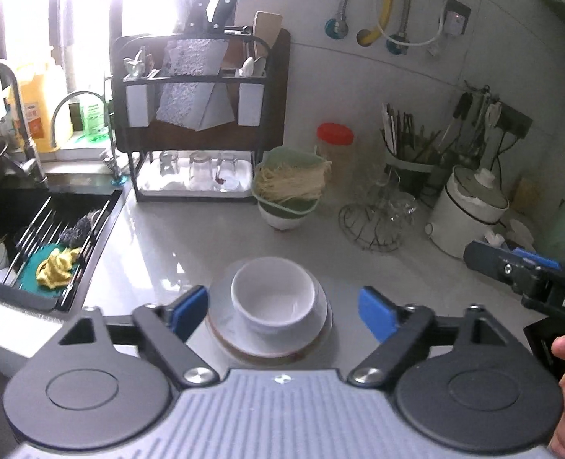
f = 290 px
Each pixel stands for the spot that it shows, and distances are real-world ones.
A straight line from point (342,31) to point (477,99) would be 16 inches long.
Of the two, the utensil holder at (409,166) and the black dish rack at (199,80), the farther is the utensil holder.
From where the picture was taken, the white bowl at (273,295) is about 18 inches away.
